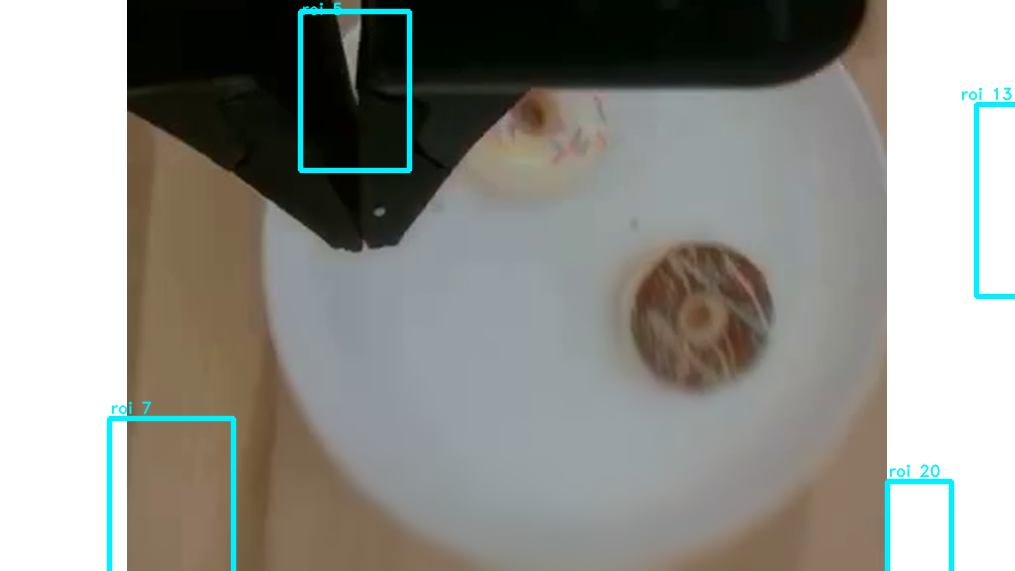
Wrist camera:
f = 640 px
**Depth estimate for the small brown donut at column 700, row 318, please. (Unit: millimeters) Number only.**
200

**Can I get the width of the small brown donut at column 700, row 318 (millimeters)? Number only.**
45

